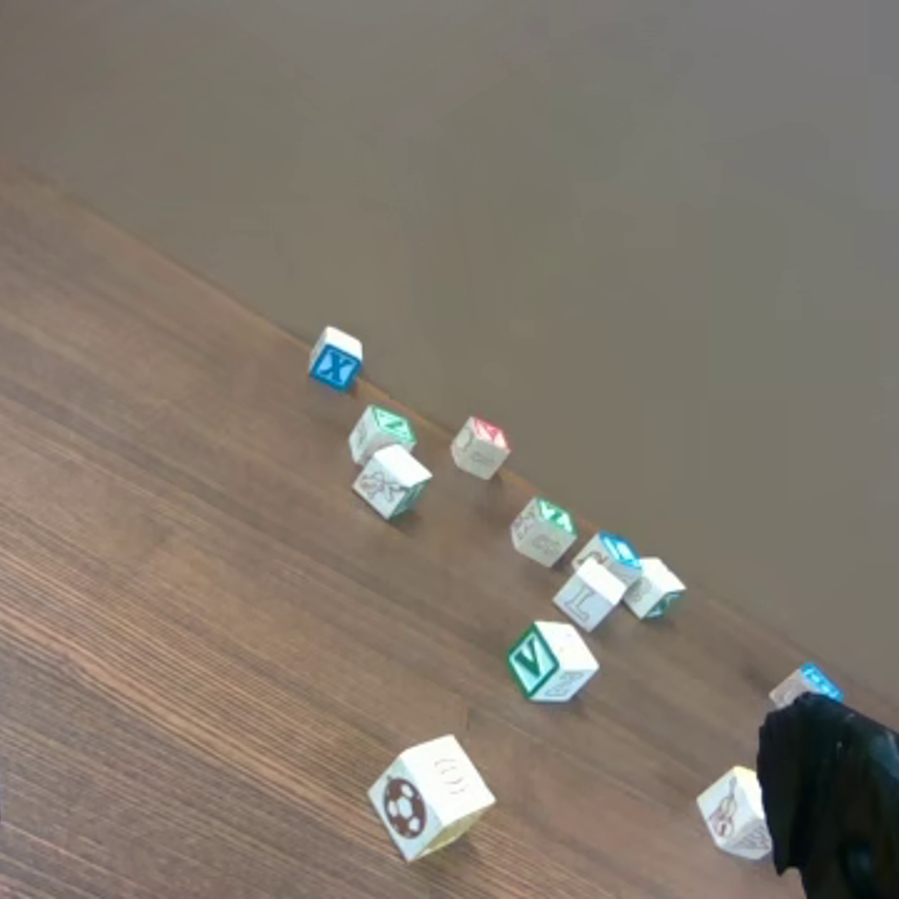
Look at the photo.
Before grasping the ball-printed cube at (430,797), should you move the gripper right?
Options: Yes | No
Yes
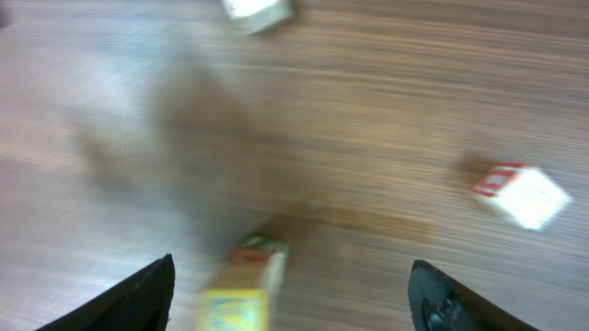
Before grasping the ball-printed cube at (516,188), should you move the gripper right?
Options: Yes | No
Yes
